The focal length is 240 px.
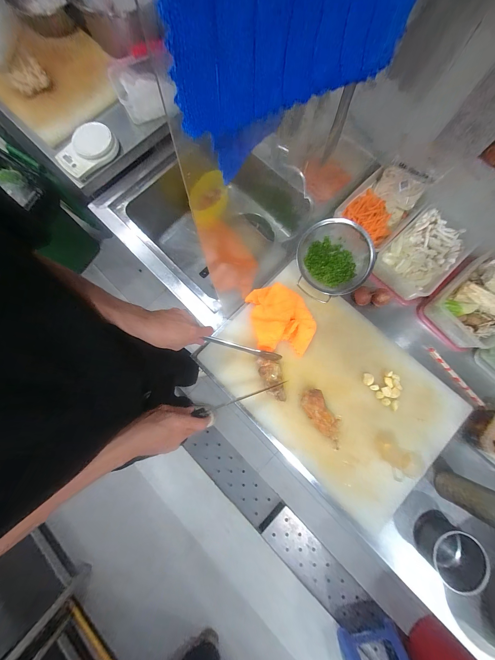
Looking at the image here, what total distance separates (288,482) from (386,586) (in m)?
0.62

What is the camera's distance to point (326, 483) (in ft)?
1.89

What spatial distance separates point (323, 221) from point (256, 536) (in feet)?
4.99

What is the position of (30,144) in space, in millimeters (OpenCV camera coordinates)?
(-1031, -879, 1129)

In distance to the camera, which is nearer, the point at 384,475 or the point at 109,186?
the point at 384,475

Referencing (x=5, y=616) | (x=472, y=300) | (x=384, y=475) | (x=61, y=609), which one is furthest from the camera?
(x=5, y=616)

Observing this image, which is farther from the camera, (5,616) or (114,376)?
(5,616)

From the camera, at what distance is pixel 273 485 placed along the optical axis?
1.30m

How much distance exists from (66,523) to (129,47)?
6.866 feet

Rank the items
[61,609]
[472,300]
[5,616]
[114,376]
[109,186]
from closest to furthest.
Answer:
[114,376]
[472,300]
[109,186]
[61,609]
[5,616]

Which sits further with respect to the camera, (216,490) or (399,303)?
(216,490)

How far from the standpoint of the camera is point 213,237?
105.3 cm

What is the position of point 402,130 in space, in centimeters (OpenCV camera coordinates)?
(40.3, -51.8, 61.8)

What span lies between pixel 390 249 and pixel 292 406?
49.9 cm

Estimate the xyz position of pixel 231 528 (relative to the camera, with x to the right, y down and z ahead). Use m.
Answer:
(-0.084, 1.069, 1.276)

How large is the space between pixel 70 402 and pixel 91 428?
58 mm

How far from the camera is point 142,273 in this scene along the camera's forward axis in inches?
62.39

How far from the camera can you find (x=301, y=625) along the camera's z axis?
116.4 centimetres

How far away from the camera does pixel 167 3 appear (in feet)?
2.45

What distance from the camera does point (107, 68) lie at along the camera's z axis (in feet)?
2.46

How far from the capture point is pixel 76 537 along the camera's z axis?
1.25m

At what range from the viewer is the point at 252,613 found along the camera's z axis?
46.51 inches

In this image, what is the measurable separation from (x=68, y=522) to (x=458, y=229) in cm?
210.5
